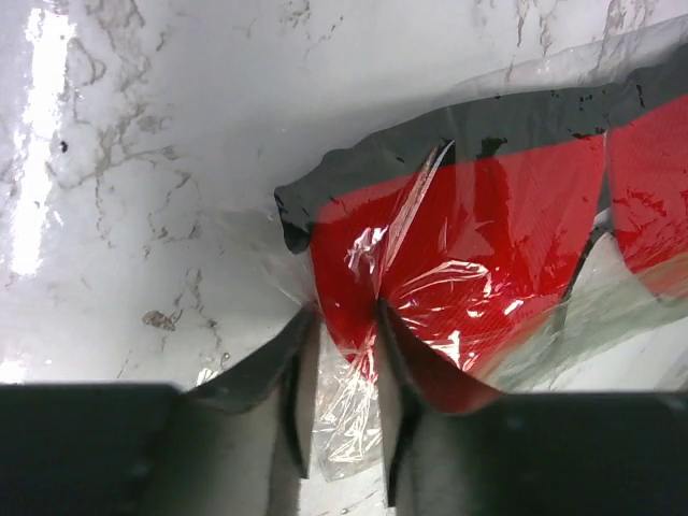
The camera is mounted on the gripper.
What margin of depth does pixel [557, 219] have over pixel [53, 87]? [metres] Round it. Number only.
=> 0.07
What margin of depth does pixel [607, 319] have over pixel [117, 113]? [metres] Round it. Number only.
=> 0.13
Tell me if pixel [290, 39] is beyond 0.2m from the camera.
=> no
